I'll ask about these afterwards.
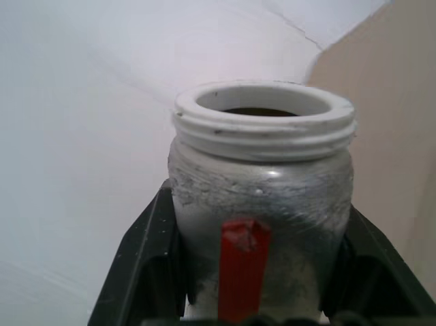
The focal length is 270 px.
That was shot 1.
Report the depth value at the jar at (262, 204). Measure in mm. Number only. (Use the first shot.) 54
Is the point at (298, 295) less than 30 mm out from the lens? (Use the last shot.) no
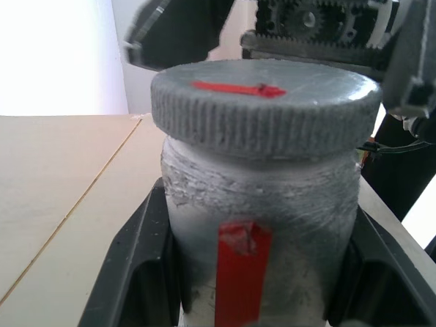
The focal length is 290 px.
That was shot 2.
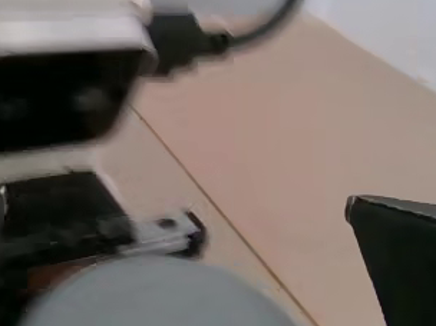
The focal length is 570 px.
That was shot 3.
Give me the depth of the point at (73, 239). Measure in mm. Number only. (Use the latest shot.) 141
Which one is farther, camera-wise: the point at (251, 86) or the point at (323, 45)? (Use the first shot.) point at (323, 45)
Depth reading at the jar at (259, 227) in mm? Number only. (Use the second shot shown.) 55
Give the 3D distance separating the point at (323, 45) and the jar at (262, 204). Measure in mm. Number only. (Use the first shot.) 823
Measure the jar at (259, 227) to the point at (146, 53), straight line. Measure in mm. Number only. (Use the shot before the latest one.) 57
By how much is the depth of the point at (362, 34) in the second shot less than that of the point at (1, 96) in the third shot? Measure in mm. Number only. 20
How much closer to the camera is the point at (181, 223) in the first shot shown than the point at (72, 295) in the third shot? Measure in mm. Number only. 34
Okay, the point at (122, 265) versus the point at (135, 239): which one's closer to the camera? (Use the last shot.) point at (122, 265)
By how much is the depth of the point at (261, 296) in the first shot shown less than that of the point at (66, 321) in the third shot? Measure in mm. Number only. 32
